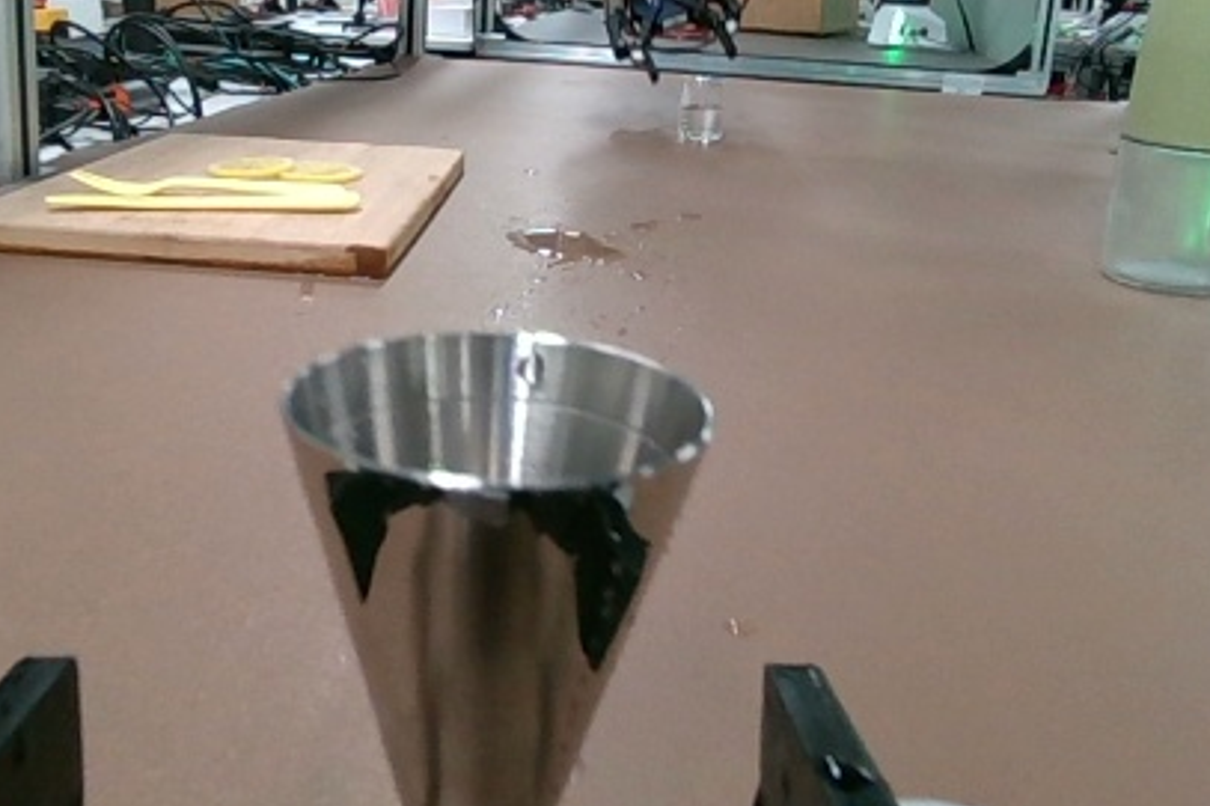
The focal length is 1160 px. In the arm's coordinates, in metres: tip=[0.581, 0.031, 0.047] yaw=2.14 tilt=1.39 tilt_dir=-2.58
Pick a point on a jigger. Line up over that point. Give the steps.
Jigger: pixel (483, 623)
Going straight down, the gripper lands at: (424, 683)
Error right in the image ≈ 0.007 m
Error up in the image ≈ -0.041 m (measured parallel to the ground, though from here the point appears above the landing spot)
Image right, in the arm's axes = (cos(yaw), sin(yaw)) = (cos(2.14), sin(2.14)) = (-0.539, 0.842)
Image up, in the arm's axes = (-sin(yaw), cos(yaw)) = (-0.842, -0.539)
Move = error right × image right + error up × image up = 0.007 × (-0.539, 0.842) + (-0.041) × (-0.842, -0.539) = (0.031, 0.028) m
New position = tip + move = (0.581, 0.031) + (0.031, 0.028) = (0.612, 0.059) m
Distance to move = √(0.031² + 0.028²) = 0.042 m
Already lined up (within 0.02 m)? 0.042 ≥ 0.02, so no
